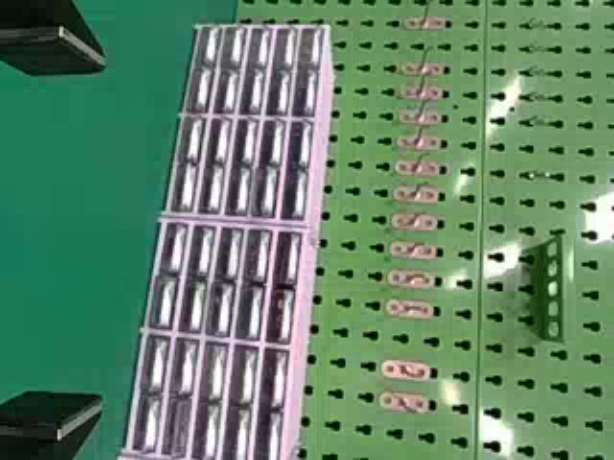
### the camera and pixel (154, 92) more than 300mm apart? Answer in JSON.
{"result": true}

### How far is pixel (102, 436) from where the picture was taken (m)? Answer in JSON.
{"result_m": 0.500}

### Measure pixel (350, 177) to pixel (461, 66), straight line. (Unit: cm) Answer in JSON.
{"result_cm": 29.9}

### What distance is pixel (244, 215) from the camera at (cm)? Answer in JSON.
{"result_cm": 59.7}

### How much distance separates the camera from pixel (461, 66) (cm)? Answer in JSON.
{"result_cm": 77.2}

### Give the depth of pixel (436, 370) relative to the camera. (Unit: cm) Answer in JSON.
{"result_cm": 67.6}

